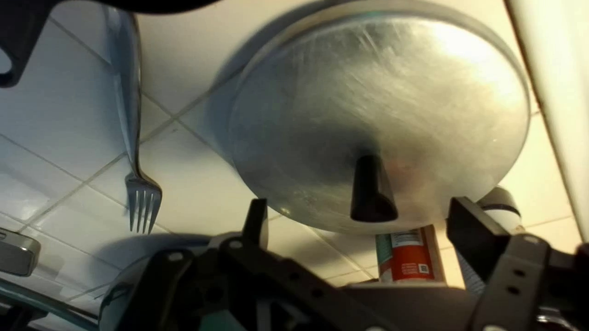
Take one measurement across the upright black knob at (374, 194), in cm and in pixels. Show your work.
True size ≈ 3.4 cm
Edges: (374, 155), (374, 222)
Size in the image = 222 - 155 = 67 px
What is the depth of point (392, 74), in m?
0.140
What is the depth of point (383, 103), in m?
0.150
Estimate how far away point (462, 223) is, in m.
0.147
